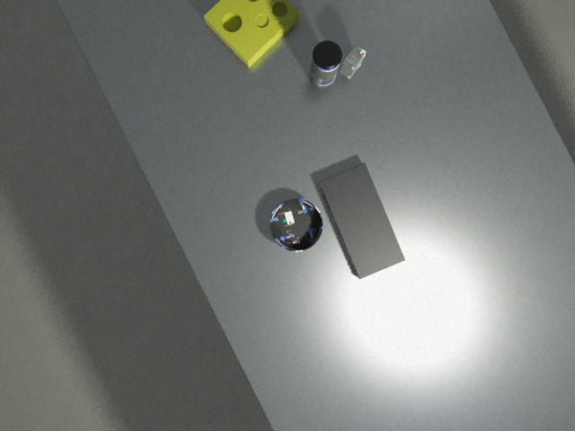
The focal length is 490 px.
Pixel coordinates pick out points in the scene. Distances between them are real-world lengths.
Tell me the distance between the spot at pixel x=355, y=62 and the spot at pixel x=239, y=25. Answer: 25.5 cm.
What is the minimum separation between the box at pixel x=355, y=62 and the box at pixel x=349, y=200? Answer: 17.5 cm.
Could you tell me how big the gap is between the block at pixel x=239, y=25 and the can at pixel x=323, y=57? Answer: 9.1 cm.
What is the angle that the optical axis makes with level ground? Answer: 89°.
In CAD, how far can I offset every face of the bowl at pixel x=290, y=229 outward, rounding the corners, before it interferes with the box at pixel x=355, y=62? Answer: 26.4 cm.
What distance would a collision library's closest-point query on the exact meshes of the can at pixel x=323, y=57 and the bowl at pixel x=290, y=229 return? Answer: 22.9 cm.
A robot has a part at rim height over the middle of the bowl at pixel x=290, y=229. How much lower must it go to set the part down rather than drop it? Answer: 3.2 cm.
